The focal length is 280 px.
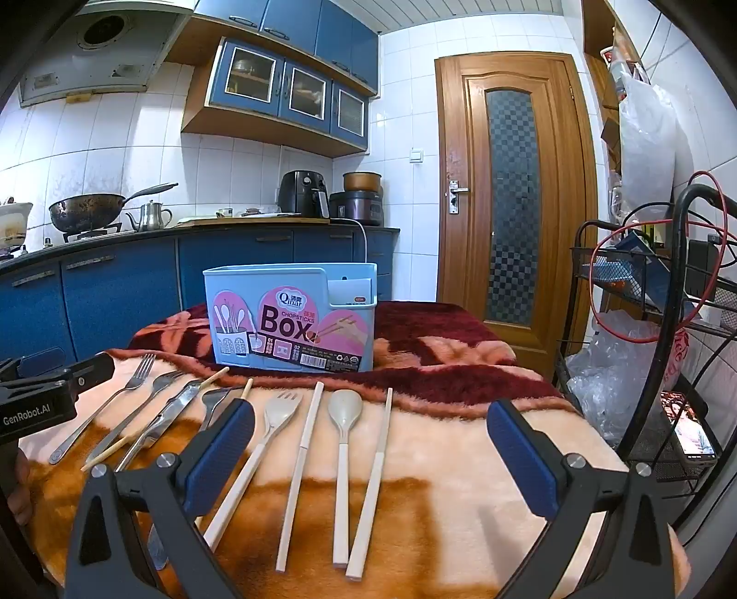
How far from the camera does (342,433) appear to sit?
0.610 feet

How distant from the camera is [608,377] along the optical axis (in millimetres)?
264

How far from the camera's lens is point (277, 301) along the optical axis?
0.869ft

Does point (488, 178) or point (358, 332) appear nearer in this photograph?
point (358, 332)

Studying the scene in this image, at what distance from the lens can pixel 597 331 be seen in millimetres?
331

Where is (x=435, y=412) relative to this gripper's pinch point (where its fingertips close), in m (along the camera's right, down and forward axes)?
(0.052, 0.037, 0.084)

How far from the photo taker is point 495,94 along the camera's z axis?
102.3 cm

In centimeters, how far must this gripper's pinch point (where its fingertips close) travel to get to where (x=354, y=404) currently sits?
9.8

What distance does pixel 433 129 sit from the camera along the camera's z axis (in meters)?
1.323

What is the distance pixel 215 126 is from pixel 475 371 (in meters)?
1.430

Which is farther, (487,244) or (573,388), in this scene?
(487,244)

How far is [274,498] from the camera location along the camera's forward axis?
12.6 cm

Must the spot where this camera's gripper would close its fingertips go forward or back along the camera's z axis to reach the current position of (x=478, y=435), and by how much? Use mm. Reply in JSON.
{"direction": "forward", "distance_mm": 54}

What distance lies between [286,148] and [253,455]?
1732 mm

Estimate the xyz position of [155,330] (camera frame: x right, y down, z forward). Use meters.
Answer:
(-0.351, 0.017, 0.367)

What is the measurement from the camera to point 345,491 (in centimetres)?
13.2

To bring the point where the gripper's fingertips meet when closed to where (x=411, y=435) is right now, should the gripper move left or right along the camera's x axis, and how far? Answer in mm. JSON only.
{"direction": "right", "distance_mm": 28}

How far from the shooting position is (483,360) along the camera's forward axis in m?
0.329

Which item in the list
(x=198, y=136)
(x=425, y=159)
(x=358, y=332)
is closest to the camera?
(x=358, y=332)

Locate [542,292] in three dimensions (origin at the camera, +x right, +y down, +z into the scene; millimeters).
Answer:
(860, -136, 1215)

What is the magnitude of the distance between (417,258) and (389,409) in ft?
4.816

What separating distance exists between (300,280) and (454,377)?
17.5 cm

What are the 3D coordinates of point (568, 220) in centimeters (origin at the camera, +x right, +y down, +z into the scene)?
(96.3, -47.9, 105.6)

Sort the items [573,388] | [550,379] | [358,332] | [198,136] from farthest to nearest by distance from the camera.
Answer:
[550,379] > [198,136] > [573,388] > [358,332]

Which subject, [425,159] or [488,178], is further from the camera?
[425,159]

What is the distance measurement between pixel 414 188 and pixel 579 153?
968 millimetres

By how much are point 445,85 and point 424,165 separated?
526mm
